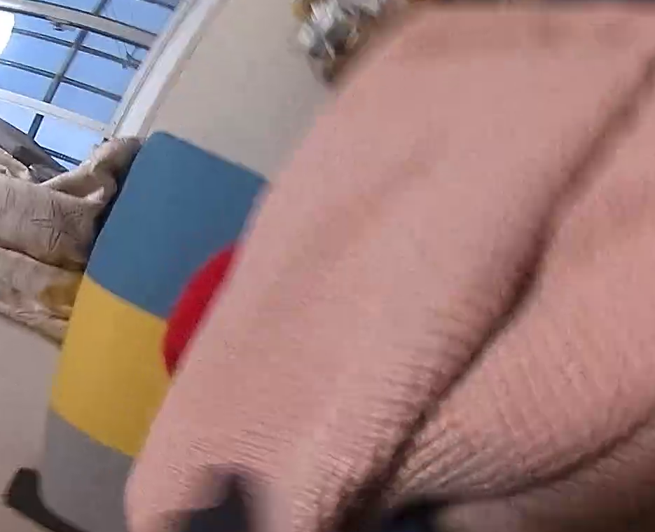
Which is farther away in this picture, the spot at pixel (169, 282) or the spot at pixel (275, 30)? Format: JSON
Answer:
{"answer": "spot at pixel (275, 30)"}
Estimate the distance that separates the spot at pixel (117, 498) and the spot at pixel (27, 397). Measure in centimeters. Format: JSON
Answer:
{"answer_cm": 46}
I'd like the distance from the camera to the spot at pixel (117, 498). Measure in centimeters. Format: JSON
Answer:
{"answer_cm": 101}
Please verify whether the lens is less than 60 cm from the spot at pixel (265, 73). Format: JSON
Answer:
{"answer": false}
